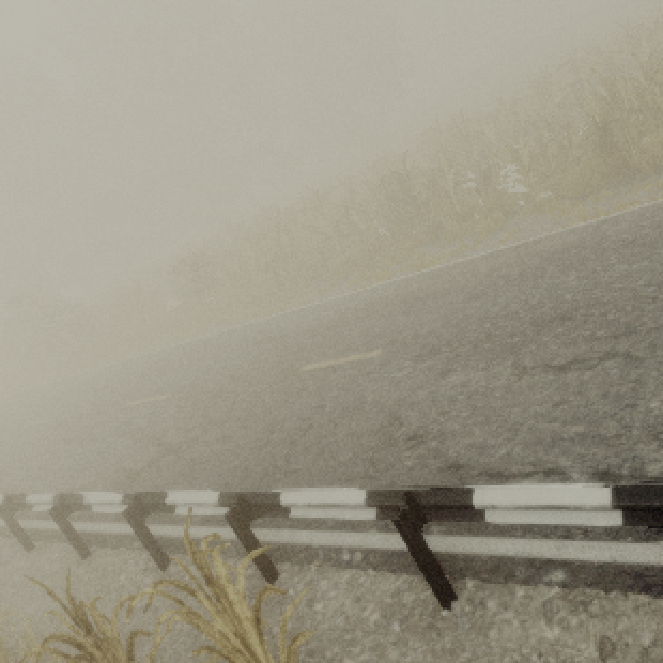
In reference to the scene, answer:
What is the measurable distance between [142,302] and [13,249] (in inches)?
1103

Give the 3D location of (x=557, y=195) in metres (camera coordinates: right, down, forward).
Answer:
(4.56, -2.78, 13.92)

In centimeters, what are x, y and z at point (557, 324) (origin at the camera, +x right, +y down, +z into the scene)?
(264, -10, 810)

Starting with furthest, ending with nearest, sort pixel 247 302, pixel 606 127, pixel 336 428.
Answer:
pixel 247 302 → pixel 606 127 → pixel 336 428

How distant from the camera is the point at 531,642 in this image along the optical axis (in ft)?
15.3

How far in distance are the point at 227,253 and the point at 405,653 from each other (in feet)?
56.3

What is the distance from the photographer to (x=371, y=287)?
568 inches

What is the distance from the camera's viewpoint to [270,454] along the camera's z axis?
9.01 meters

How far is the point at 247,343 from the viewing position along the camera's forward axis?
15.1 m

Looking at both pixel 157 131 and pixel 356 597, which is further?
pixel 157 131

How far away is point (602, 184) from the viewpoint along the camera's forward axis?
1295 centimetres

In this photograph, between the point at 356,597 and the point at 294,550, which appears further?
the point at 294,550

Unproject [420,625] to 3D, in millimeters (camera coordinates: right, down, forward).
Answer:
(666, 2229, 5302)

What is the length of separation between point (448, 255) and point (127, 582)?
9.02m

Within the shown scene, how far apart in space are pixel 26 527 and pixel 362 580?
786cm

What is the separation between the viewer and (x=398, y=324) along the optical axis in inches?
433

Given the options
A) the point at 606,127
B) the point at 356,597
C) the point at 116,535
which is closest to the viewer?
the point at 356,597

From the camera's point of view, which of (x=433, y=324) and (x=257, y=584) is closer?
(x=257, y=584)

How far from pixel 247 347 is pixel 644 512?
11.2m

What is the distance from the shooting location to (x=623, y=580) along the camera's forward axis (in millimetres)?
4632
